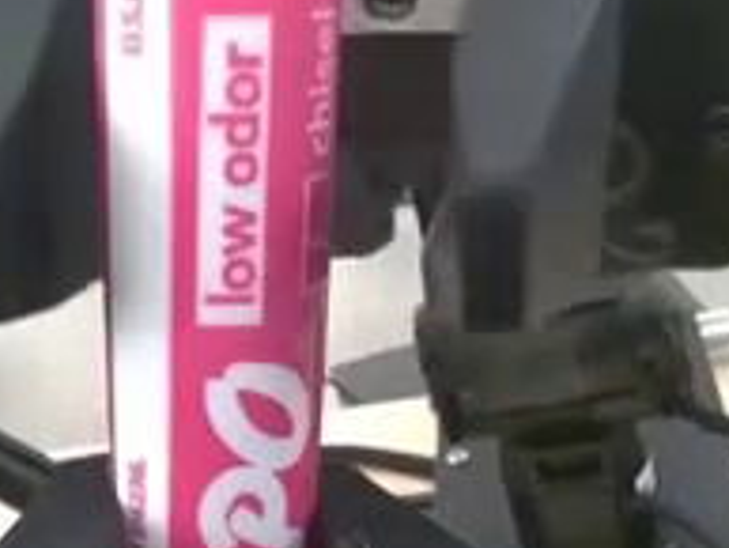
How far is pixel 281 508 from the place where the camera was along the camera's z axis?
0.092 m

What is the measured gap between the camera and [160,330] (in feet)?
0.288

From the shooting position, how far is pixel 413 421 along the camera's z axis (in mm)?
657

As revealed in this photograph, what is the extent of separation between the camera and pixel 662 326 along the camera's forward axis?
462 millimetres

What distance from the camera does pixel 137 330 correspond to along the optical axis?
0.088 metres

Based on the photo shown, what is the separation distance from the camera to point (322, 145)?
88 mm

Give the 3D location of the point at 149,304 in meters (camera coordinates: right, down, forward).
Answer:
(-0.016, 0.002, 0.087)

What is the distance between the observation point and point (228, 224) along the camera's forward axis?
0.086m

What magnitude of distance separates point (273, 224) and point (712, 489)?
464 mm

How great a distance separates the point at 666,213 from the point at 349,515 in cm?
6.3

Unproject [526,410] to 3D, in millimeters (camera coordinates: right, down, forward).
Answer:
(56, 49, 465)

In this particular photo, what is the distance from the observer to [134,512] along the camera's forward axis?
92 mm

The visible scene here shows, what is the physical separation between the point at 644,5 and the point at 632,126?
1.3 centimetres

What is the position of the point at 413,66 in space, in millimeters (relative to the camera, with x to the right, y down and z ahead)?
(5, -25, 154)

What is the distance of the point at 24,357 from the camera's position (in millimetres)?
2642

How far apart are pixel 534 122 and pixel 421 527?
0.030 m
